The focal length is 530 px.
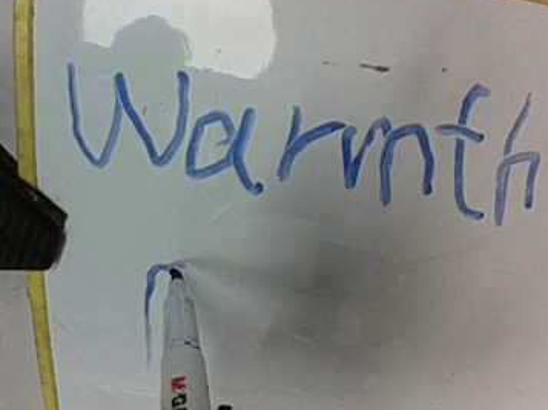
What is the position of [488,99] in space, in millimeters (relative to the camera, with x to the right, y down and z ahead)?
(56, -26, 128)

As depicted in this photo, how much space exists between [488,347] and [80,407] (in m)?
0.148

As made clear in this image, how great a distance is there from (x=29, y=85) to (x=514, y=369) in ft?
0.578

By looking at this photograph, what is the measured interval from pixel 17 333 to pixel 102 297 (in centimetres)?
13.4

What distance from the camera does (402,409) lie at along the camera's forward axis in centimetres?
17.2

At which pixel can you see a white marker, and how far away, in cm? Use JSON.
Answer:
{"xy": [184, 400], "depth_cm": 9.9}

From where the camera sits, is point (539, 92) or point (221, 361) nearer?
point (539, 92)

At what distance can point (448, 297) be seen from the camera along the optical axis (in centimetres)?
15.3

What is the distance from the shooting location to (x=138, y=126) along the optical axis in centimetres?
13.5

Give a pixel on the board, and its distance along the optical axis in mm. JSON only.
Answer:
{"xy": [381, 346], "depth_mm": 161}

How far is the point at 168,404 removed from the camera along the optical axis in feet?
0.323

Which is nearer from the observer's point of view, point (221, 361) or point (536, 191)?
point (536, 191)

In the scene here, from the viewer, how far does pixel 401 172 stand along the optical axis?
138mm

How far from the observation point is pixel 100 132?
13.6 centimetres

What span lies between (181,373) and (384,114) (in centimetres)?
7.9

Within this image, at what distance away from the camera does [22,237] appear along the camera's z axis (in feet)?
0.471

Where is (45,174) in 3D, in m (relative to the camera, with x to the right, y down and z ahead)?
(-0.066, -0.009, 0.142)

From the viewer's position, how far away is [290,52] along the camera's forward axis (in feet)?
0.414
